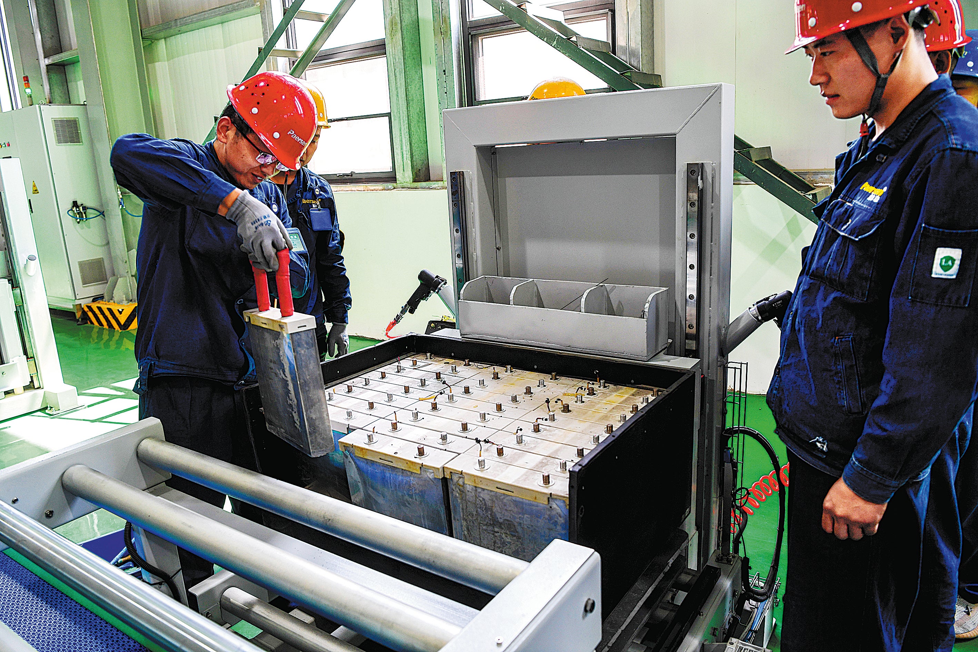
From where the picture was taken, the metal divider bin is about 2.4 metres away.
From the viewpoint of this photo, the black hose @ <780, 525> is 2.6 metres away.
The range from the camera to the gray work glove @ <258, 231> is 2.1 metres.
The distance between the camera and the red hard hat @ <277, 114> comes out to 2.4 metres.
